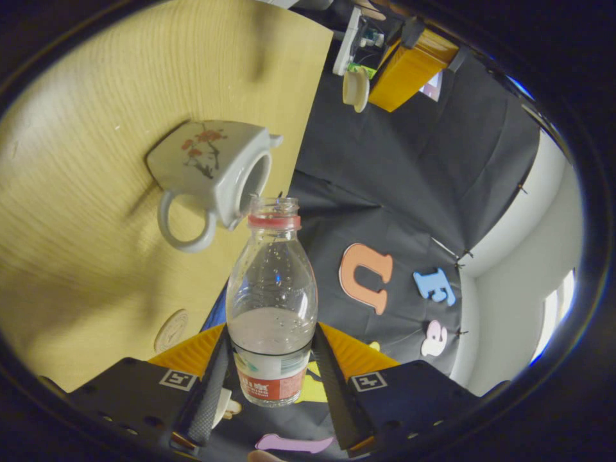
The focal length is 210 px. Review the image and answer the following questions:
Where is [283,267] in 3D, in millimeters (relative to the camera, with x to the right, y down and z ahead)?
(-13, 24, 118)

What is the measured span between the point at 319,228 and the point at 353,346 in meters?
0.757

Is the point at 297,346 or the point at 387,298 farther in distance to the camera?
the point at 387,298

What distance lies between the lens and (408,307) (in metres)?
0.815

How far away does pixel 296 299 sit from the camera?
0.383ft

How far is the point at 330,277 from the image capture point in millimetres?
798

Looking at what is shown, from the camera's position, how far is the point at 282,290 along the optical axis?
0.114 m

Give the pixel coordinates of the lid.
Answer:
(356, 88)

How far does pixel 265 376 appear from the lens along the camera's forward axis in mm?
110

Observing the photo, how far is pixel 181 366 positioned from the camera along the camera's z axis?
0.233 ft

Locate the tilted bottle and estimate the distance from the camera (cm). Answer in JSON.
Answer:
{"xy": [271, 301], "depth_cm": 11.3}

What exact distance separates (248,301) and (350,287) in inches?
29.33

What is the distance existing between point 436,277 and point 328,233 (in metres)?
0.609

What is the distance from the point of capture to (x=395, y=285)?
33.14 inches

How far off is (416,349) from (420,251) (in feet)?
1.723

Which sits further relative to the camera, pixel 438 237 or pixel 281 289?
pixel 438 237

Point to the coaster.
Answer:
(172, 330)

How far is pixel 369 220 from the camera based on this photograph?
91.7 centimetres

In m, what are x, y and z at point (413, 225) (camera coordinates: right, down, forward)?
(0.533, -0.043, 0.972)
